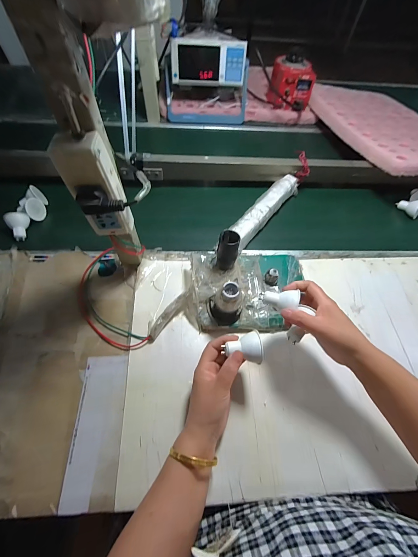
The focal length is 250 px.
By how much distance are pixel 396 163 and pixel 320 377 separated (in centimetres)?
53.0

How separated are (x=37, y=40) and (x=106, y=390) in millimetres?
419

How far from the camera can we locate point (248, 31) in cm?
187.5

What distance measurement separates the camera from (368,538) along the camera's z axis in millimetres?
186

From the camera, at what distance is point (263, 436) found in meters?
0.370

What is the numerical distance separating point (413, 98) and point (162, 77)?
1.159 metres

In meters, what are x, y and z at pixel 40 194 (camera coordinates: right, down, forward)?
(-0.398, -0.199, 0.587)

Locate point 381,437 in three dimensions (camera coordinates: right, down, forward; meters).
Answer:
(0.260, 0.239, 0.373)

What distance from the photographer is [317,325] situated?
0.331 metres

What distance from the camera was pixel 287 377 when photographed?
1.369 feet

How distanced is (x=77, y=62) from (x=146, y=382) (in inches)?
15.83

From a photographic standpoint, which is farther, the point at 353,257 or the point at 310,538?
the point at 353,257

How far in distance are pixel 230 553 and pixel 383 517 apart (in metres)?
0.134

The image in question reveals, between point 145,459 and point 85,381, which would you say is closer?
point 145,459

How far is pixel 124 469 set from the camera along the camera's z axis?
1.122 feet

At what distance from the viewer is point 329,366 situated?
0.422 m

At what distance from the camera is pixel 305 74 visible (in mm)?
776

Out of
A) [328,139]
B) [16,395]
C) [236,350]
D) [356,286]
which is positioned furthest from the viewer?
[328,139]

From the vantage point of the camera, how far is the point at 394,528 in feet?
0.651

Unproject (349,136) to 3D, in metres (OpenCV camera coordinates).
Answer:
(0.389, -0.393, 0.686)

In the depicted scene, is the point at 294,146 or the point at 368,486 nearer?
the point at 368,486

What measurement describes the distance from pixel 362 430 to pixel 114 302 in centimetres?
46.1

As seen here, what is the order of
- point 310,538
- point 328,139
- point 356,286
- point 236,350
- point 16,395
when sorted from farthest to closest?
point 328,139
point 356,286
point 16,395
point 236,350
point 310,538
